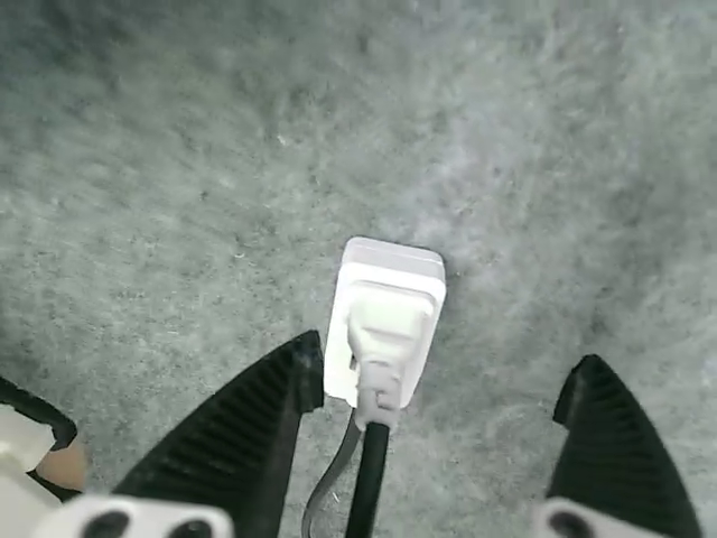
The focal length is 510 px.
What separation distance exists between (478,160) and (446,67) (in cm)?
2.8

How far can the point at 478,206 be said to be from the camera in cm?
15.4

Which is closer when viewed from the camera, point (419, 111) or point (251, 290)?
point (419, 111)

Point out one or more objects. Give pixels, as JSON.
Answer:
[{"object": "white outlet block", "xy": [387, 286]}, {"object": "two-prong plug", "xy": [383, 337]}]

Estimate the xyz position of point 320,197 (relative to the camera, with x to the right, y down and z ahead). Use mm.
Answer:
(-10, -21, 155)

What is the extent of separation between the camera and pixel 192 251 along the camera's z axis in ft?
0.544

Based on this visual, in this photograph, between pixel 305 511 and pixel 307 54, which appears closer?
pixel 307 54

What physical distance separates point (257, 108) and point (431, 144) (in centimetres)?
5.0

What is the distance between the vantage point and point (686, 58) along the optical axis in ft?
0.437

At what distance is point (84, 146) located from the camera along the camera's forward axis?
150 millimetres

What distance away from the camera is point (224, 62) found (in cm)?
13.8

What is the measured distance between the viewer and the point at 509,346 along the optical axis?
0.582 feet

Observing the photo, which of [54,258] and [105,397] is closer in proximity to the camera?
[54,258]

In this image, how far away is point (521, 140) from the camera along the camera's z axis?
0.474 ft

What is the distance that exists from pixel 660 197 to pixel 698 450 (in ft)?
0.370

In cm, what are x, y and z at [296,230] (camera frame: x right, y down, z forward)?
(-1.8, -1.1, 16.0)

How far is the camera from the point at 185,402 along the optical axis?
198 mm

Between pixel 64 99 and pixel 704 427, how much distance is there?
24.4 centimetres
